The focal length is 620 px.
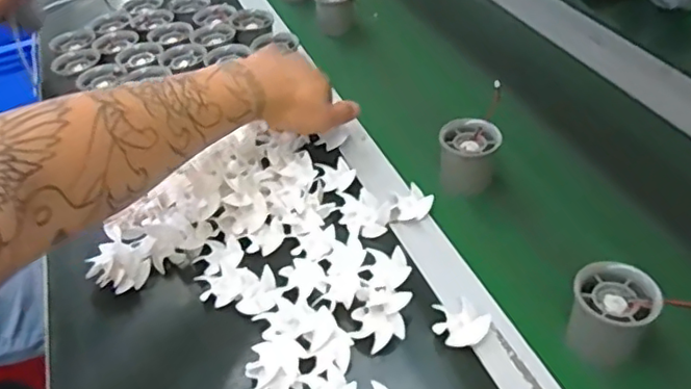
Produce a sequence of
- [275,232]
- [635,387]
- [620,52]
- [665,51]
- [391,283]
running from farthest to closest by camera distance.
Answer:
[665,51], [620,52], [635,387], [275,232], [391,283]

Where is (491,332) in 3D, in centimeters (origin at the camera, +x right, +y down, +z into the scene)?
(10.9, 10.3, 46.2)

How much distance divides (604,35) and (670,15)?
0.133 meters

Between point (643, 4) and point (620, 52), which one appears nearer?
point (620, 52)

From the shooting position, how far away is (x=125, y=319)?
1.702 ft

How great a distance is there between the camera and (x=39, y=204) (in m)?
0.382

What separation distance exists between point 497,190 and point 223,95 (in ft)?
1.452

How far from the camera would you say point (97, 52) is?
776mm

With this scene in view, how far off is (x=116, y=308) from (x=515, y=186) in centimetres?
51.4

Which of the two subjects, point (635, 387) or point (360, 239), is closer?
point (360, 239)

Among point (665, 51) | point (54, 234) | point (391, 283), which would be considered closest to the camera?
point (54, 234)

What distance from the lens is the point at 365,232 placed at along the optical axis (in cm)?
54.9

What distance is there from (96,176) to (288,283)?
0.180 metres

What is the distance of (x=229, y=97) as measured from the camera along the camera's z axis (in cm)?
51.0

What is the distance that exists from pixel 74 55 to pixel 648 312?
69.5 centimetres

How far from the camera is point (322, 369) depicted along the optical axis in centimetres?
44.7

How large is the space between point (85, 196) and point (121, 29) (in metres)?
0.475

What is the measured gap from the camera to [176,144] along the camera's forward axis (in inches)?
18.36

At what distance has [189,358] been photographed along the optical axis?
483 mm

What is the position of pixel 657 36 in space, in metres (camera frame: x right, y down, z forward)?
(0.456, -0.231, 0.905)

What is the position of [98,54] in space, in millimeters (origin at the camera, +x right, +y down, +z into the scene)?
(-309, -175, 775)

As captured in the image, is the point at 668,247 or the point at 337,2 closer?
the point at 668,247

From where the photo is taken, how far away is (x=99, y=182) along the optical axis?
409 mm
